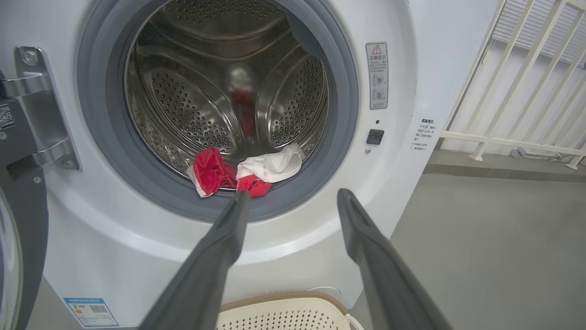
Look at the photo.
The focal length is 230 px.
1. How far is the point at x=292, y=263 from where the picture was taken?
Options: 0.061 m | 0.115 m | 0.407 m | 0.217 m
0.407 m
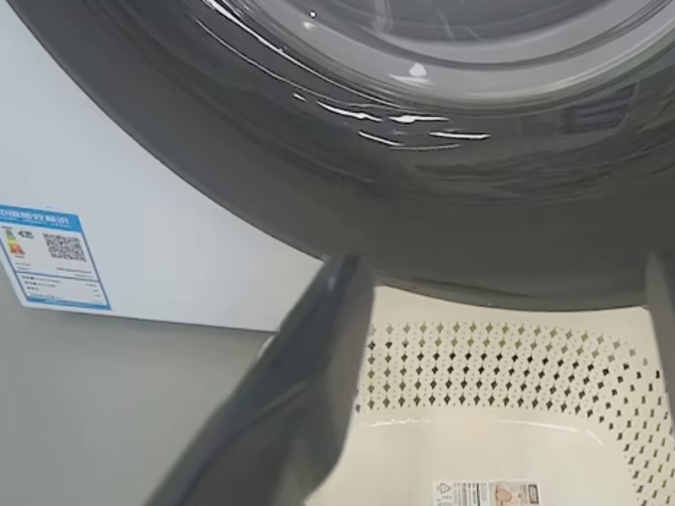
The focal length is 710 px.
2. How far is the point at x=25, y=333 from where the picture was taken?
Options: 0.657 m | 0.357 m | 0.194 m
0.657 m
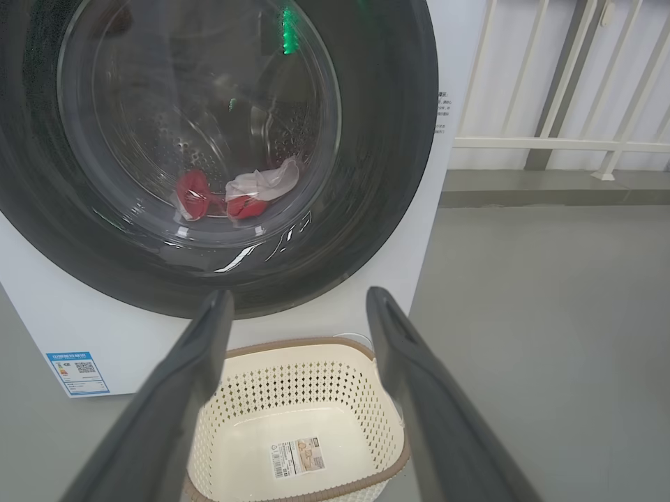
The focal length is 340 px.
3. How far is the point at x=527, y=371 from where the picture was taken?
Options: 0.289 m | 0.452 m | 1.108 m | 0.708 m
0.708 m
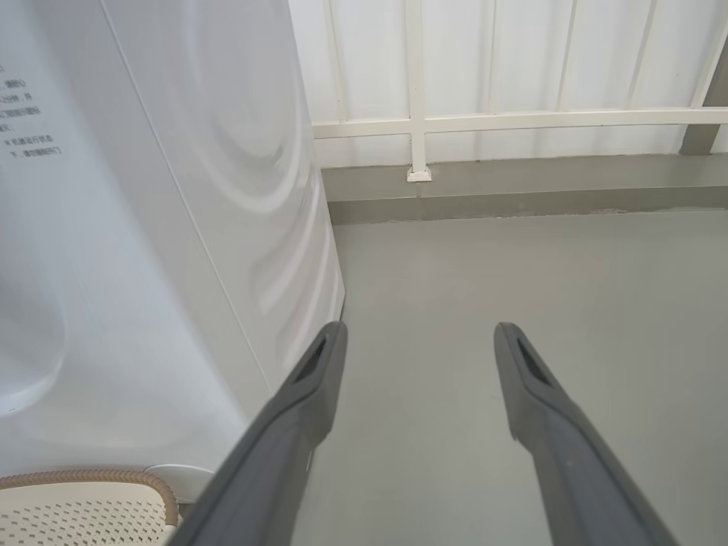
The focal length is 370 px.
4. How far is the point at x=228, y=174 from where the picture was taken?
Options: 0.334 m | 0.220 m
0.334 m
